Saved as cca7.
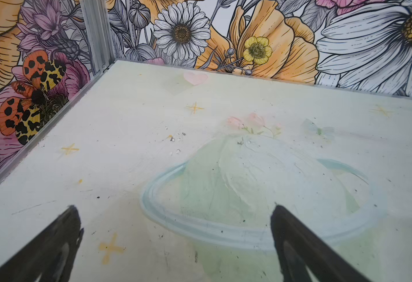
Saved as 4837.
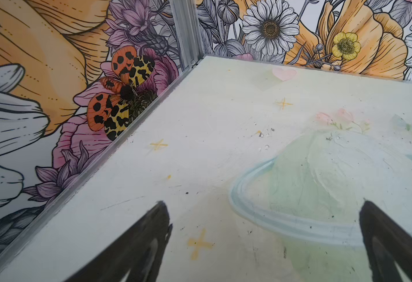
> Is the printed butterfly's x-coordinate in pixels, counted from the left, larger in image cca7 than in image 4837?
no
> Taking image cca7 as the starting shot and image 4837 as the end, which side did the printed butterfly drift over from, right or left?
left
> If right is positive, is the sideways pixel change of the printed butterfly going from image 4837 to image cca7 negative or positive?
negative
